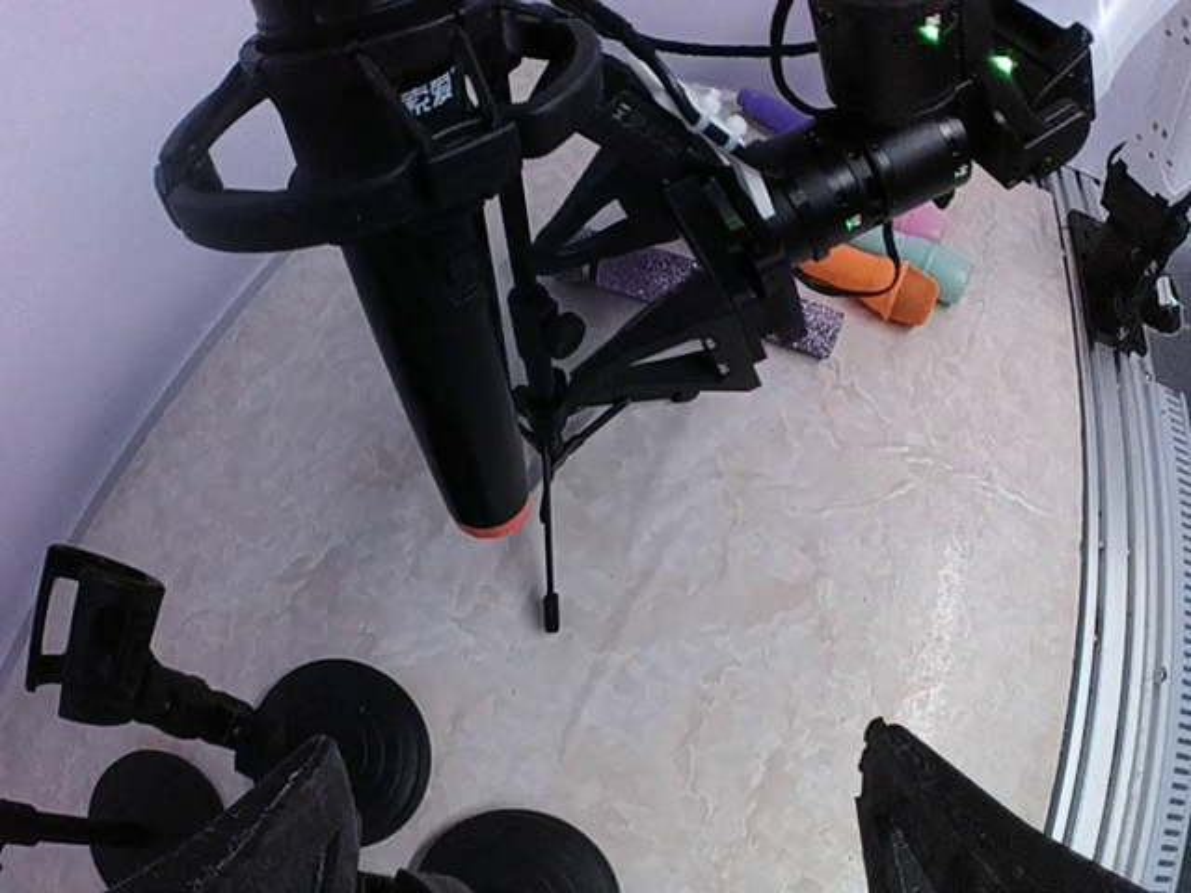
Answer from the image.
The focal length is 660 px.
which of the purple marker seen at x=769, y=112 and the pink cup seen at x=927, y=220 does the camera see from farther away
The purple marker.
